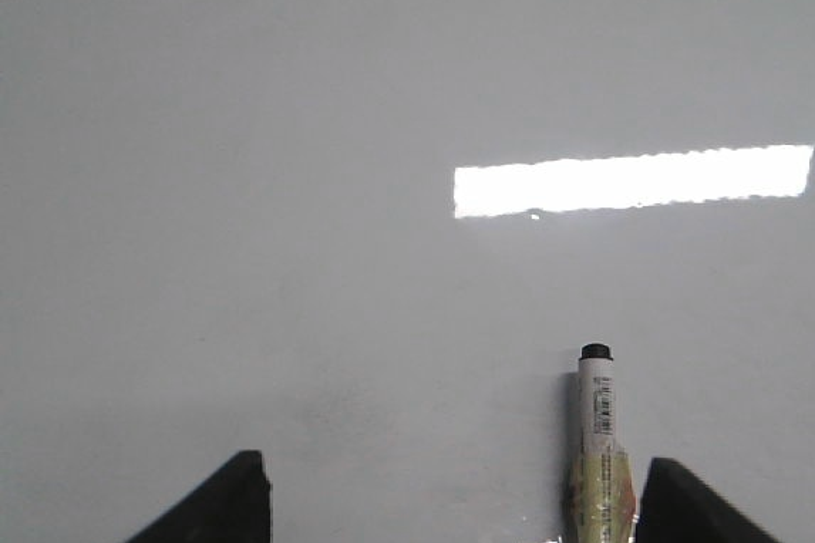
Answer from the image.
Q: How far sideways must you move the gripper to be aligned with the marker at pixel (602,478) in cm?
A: 6.5 cm right.
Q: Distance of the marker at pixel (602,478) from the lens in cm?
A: Around 30.3 cm.
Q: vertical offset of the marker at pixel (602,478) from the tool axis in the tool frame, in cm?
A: 10.4 cm down.
